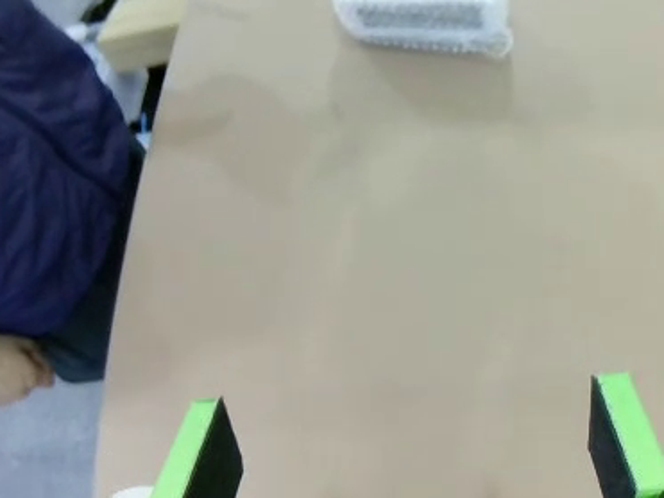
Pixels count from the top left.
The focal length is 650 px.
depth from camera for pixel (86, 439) Approx. 1537 millimeters.
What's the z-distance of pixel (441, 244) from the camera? Approx. 487 millimeters.
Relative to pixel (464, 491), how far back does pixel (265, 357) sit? Approx. 71 millimeters.
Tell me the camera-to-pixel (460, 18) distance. Approx. 508 millimeters.
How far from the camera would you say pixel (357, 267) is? Approx. 495 millimeters.
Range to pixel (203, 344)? Approx. 498 millimeters.
